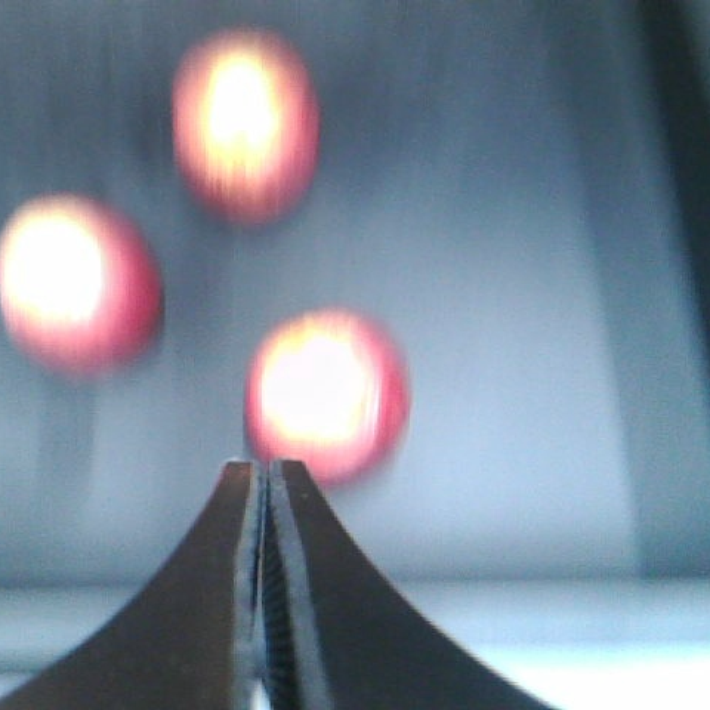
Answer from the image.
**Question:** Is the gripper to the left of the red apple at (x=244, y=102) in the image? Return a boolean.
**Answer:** False

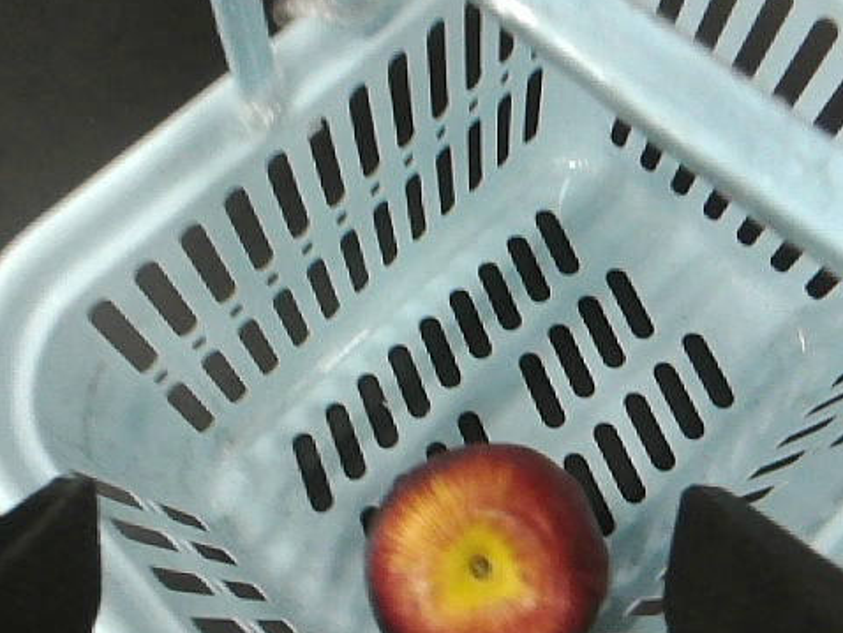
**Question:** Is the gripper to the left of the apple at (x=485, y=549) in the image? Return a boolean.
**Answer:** True

